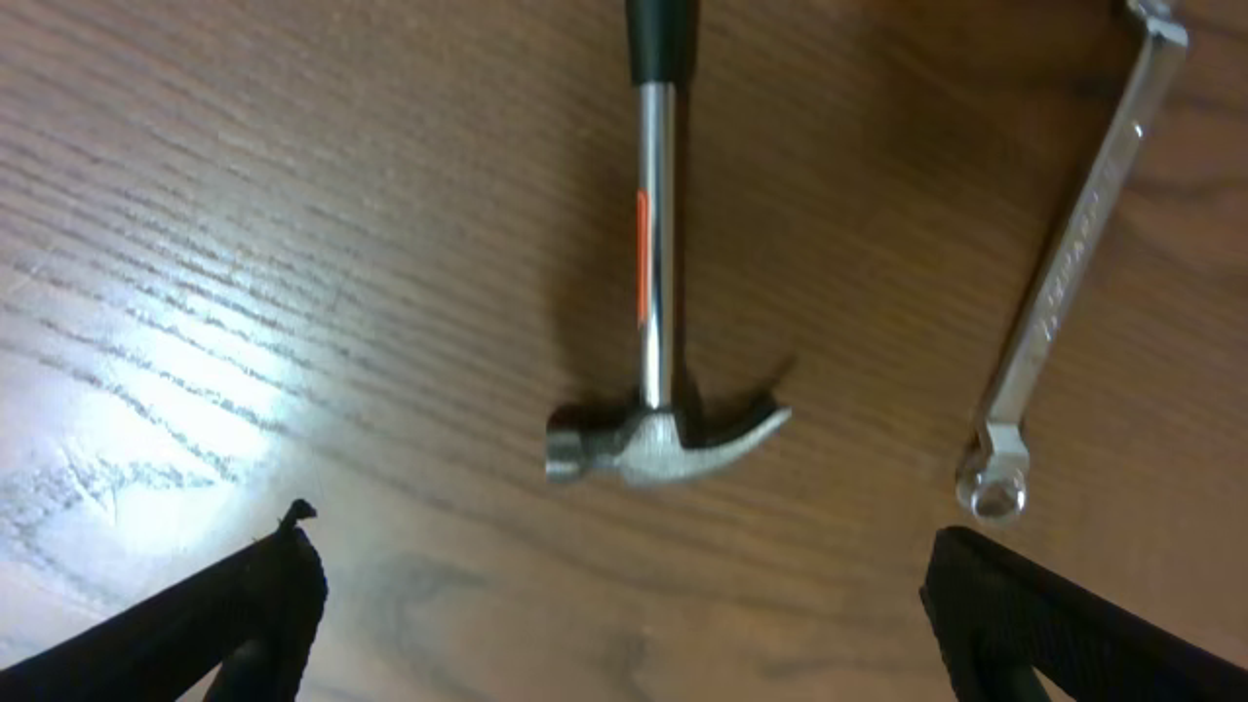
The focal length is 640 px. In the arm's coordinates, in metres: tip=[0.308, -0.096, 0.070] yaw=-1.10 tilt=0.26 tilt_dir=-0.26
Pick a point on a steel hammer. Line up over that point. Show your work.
Steel hammer: at (656, 445)
Going straight down, the gripper lands at: (566, 404)
Gap right in the picture ≈ 0.022 m
Gap up in the picture ≈ -0.008 m
Picture right, in the arm's axes = (cos(yaw), sin(yaw)) = (cos(-1.10), sin(-1.10)) = (0.454, -0.891)
Picture up, in the arm's axes = (-sin(yaw), cos(yaw)) = (0.891, 0.454)
Move = gap right × picture right + gap up × picture up = 0.022 × (0.454, -0.891) + (-0.008) × (0.891, 0.454) = (0.003, -0.023) m
Target = tip + move = (0.308, -0.096) + (0.003, -0.023) = (0.311, -0.119) m
Distance to move = √(0.003² + (-0.023)²) = 0.023 m
Lined up before moving (within 0.02 m)? 0.023 ≥ 0.02, so no
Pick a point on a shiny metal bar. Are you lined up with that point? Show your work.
Shiny metal bar: at (656, 194)
Going straight down, the gripper lands at: (566, 404)
Gap right in the picture ≈ 0.022 m
Gap up in the picture ≈ 0.056 m
Picture right, in the arm's axes = (cos(yaw), sin(yaw)) = (cos(-1.10), sin(-1.10)) = (0.454, -0.891)
Picture up, in the arm's axes = (-sin(yaw), cos(yaw)) = (0.891, 0.454)
Move = gap right × picture right + gap up × picture up = 0.022 × (0.454, -0.891) + 0.056 × (0.891, 0.454) = (0.060, 0.006) m
Target = tip + move = (0.308, -0.096) + (0.060, 0.006) = (0.368, -0.090) m
Distance to move = √(0.060² + 0.006²) = 0.060 m
Lined up (within 0.02 m)? 0.060 ≥ 0.02, so no
